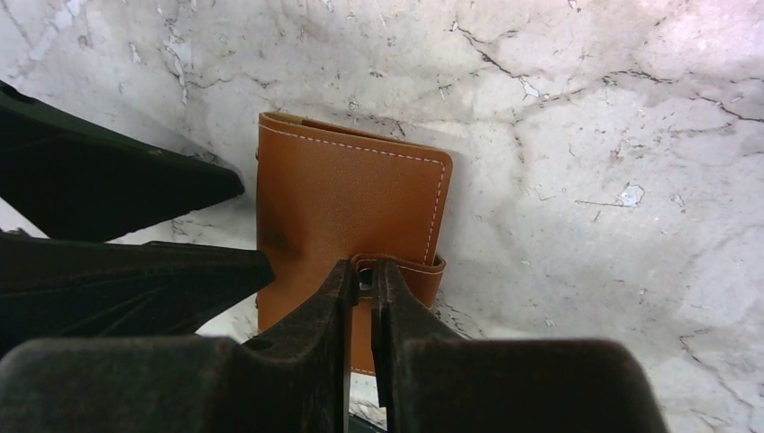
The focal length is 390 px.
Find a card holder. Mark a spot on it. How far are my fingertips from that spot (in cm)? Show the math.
Where the fingertips would meet: pixel (367, 267), depth ≈ 14.9 cm
Card holder: pixel (354, 184), depth ≈ 14.4 cm
Ahead = object depth − fingertip depth = 14.4 − 14.9 = -0.5 cm
Right of the fingertips ≈ -0.4 cm
Down from the fingertips ≈ -3.1 cm
Straight-line distance = √(ahead² + right² + down²) = √((-0.5)² + (-0.4)² + (-3.1)²) = 3.2 cm
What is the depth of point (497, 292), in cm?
15.9
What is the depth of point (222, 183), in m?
0.169
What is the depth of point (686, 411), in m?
0.152
